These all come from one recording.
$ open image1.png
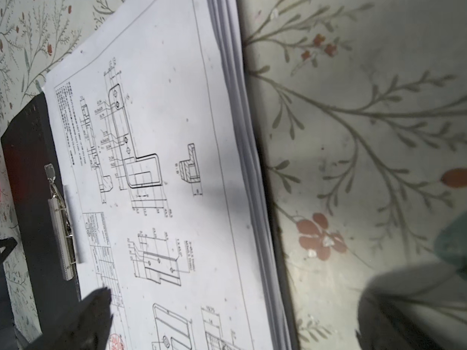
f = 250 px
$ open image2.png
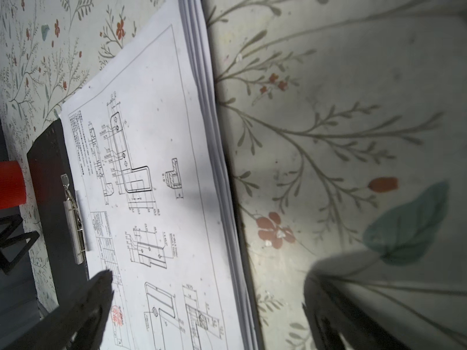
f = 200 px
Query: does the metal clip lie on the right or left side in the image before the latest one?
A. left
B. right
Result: A
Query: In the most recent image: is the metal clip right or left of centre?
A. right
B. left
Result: B
